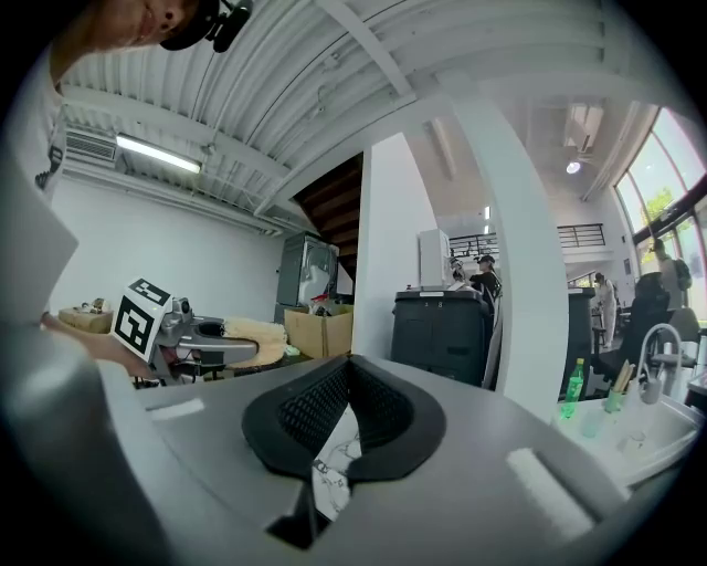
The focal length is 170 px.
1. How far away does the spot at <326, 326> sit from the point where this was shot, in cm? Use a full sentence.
From where the picture was taken, the spot at <326, 326> is about 94.6 cm away.
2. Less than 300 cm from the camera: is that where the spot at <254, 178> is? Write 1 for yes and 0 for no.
1
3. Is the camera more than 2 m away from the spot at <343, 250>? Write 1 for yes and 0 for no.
1
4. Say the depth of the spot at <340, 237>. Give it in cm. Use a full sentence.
The distance between the lens and the spot at <340, 237> is 265.7 cm.
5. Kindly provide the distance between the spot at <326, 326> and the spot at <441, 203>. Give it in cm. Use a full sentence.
The segment joining the spot at <326, 326> and the spot at <441, 203> has a length of 476.8 cm.
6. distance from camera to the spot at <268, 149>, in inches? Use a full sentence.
Along the camera's viewing axis, the spot at <268, 149> is 61.7 in out.
